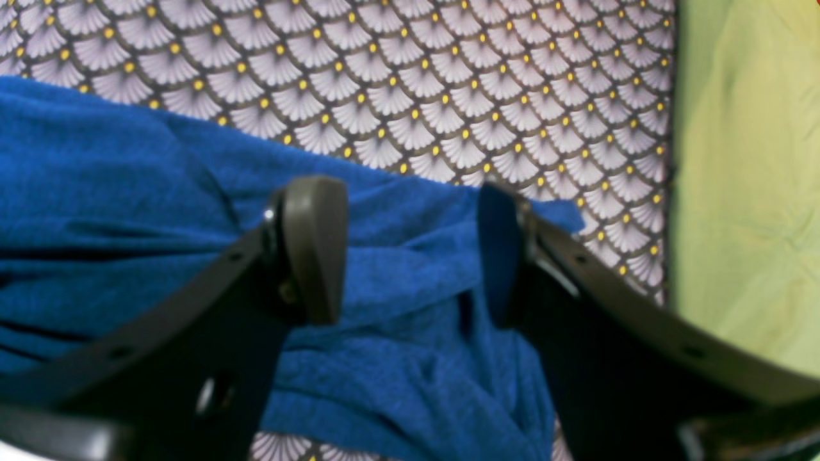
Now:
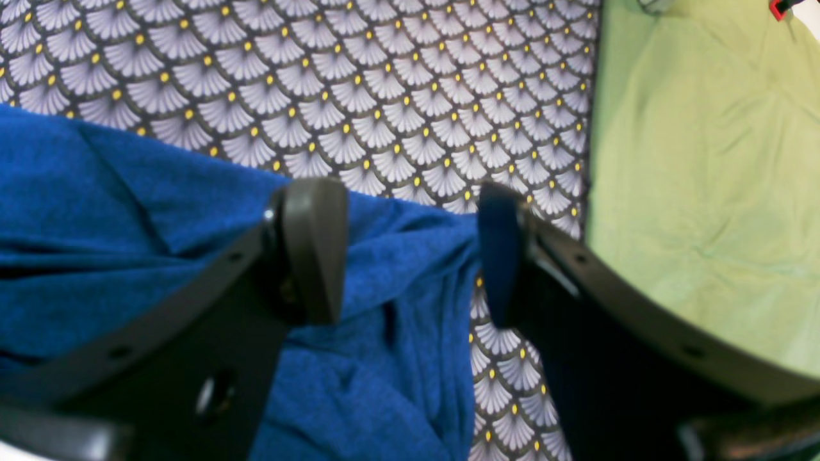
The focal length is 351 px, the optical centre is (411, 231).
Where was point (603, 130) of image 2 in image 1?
[688, 110]
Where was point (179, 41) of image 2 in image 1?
[253, 32]
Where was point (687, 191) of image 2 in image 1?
[782, 176]
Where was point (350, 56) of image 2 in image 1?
[416, 40]
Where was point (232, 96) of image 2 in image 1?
[303, 84]
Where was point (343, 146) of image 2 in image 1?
[412, 132]
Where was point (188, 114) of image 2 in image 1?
[263, 103]
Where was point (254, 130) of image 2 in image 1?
[324, 117]
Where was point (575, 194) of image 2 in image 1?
[657, 180]
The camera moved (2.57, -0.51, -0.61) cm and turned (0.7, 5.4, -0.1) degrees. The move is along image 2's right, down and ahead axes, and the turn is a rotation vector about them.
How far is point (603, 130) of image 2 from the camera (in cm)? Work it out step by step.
Same point in image 1: (688, 110)
Lens distortion: small
Corrected for the turn = (688, 110) rotated by (-0.7, -5.4, 0.1) degrees = (637, 123)
Shift in x = 637 − 603 = 34 px
Pixels from centre = 637 − 411 = 226 px
Depth = (focal length × move right − pixels from centre × move ahead) ÷ shift = (351 × 2.57 − 226 × (-0.61)) ÷ 34 = (902.07 − (-137.86)) ÷ 34 = 1039.93 ÷ 34 = 30.6 cm
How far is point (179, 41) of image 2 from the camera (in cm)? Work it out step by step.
Same point in image 1: (253, 32)
Lens distortion: small
Corrected for the turn = (253, 32) rotated by (-0.7, -5.4, 0.1) degrees = (213, 28)
Shift in x = 213 − 179 = 34 px
Pixels from centre = 213 − 411 = -198 px
Depth = (focal length × move right − pixels from centre × move ahead) ÷ shift = (351 × 2.57 − (-198) × (-0.61)) ÷ 34 = (902.07 − 120.78) ÷ 34 = 781.29 ÷ 34 = 23.0 cm
